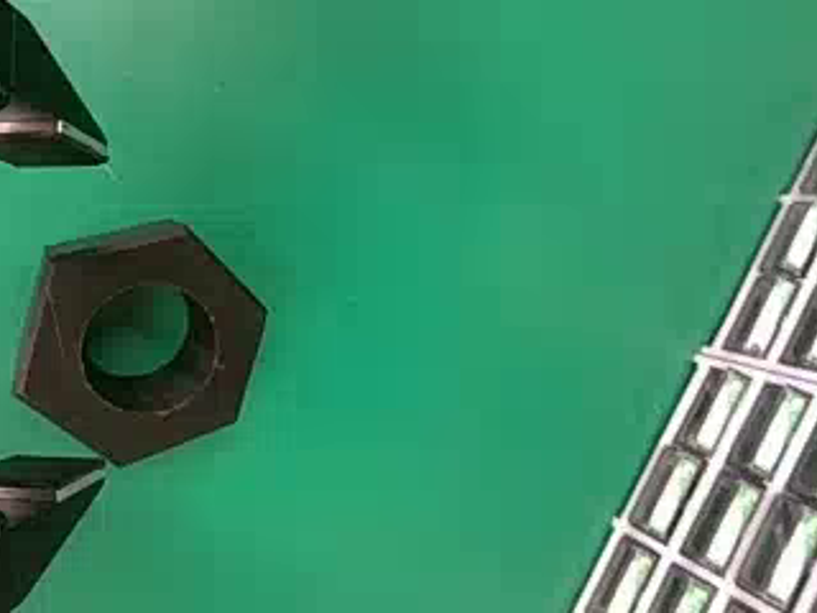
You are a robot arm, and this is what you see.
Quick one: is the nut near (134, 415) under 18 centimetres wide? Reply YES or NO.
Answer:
YES.
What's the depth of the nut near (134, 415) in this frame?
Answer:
21.4 centimetres.
